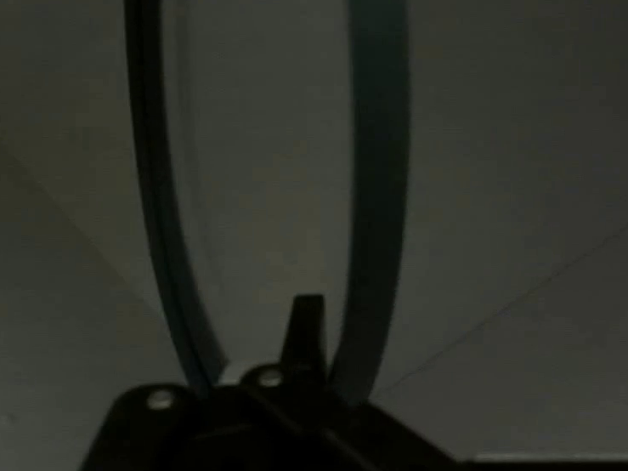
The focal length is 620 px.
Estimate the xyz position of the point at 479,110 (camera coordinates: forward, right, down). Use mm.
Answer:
(462, 125, -94)

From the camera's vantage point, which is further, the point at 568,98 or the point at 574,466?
the point at 568,98

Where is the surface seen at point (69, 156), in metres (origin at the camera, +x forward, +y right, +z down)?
(0.509, -0.188, -0.061)

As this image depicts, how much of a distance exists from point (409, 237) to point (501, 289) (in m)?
0.09

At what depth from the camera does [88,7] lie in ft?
1.53

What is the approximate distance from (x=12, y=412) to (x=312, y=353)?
283 mm

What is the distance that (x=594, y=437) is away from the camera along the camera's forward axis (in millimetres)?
345

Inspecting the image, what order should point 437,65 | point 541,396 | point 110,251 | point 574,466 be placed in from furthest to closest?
point 110,251, point 437,65, point 541,396, point 574,466

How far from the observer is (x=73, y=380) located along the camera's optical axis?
0.41 meters

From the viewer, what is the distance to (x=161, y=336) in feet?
1.71

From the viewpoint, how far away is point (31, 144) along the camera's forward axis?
509 mm

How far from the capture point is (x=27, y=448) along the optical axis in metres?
0.34

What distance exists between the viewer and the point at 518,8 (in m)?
0.44

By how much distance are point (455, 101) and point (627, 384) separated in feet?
0.76

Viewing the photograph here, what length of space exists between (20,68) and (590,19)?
410 millimetres

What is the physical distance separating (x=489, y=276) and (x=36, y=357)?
1.071 ft

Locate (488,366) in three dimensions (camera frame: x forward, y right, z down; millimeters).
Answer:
(458, 132, 99)

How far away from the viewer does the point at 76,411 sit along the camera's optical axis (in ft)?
1.28

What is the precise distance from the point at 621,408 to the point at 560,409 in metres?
0.04

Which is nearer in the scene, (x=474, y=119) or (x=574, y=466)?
(x=574, y=466)

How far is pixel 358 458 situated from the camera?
85mm

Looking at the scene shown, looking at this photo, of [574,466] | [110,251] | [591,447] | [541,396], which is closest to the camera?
[574,466]

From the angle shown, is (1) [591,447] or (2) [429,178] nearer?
(1) [591,447]
